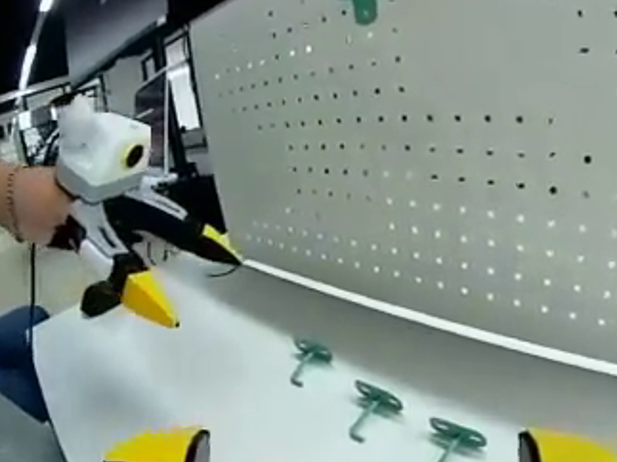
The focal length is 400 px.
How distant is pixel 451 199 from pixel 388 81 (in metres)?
0.116

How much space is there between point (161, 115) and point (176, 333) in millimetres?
574

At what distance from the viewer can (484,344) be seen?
0.339 m

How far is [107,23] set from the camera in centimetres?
75.4

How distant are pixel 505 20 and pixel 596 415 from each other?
303mm

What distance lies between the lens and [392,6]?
0.296m

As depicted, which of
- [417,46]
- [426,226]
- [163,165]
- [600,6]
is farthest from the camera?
[163,165]

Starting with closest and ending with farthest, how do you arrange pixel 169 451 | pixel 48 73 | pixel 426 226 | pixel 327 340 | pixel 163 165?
pixel 169 451
pixel 426 226
pixel 327 340
pixel 163 165
pixel 48 73

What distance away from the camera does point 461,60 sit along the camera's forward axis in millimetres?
273

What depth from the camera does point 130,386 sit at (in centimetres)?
37.1

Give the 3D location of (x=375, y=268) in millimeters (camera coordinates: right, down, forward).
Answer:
(70, 39, 419)

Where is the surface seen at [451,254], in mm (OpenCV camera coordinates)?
(127, 21, 344)

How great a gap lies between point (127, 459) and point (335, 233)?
0.371 meters

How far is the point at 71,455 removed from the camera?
0.279 meters

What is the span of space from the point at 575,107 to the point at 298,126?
0.924ft

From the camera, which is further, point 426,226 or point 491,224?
point 426,226

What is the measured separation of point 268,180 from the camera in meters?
0.500

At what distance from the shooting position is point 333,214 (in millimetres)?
436

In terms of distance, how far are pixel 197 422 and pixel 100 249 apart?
0.541 ft

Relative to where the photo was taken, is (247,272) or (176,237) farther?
(247,272)

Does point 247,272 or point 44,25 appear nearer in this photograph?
point 247,272

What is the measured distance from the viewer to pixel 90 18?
80.9 centimetres

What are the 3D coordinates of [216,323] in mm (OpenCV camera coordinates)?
(-111, 109, 467)
